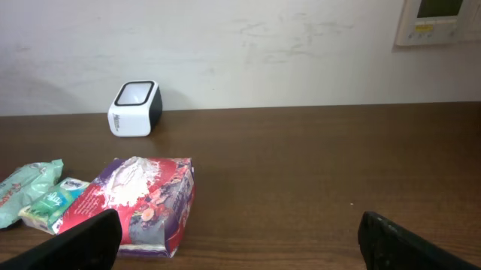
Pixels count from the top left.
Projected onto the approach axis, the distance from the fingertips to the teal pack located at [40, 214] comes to 15.8 cm.
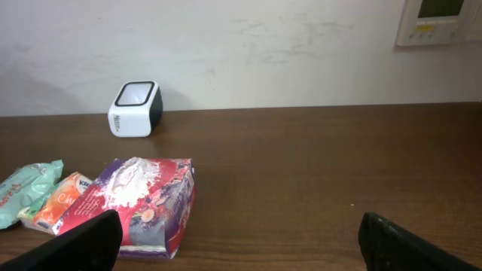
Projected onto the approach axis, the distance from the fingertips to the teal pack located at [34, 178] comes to 21.5 cm.
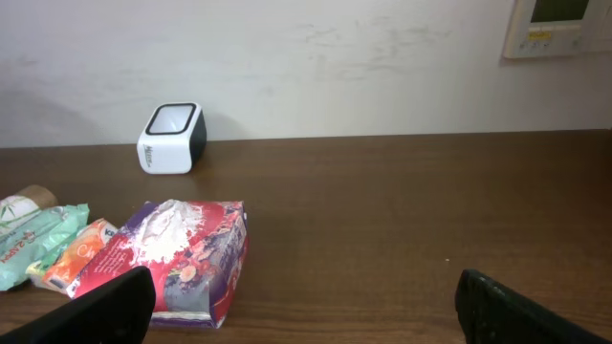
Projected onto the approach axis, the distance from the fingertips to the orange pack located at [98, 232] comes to 18.7 cm.
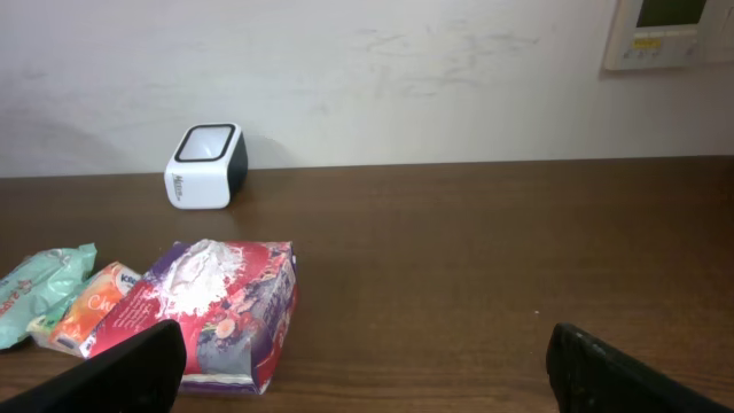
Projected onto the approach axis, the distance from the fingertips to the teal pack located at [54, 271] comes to 21.5 cm.
